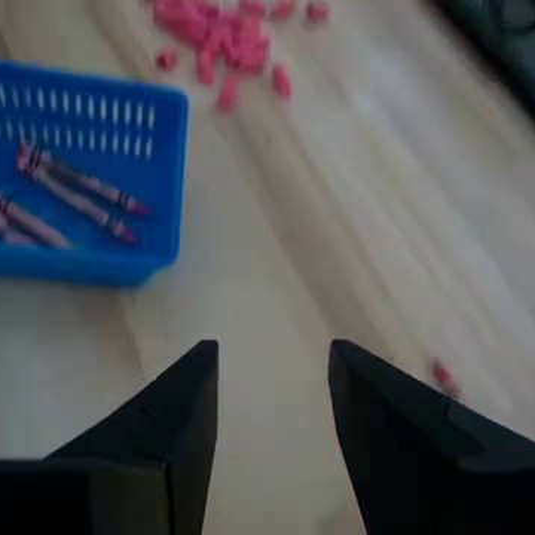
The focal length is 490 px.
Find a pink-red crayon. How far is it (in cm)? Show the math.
Position in the image: (34, 156)
Edges: (19, 154), (141, 202)
Span in the image = √((141 − 19)² + (202 − 154)²) = 131 px
Physical span ≈ 7.8 cm
Depth = focal length × physical span ÷ span in the image = 490 × 7.8 ÷ 131 = 29.2 cm
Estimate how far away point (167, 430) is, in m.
0.06
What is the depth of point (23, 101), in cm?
27.5
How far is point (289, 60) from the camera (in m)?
0.39
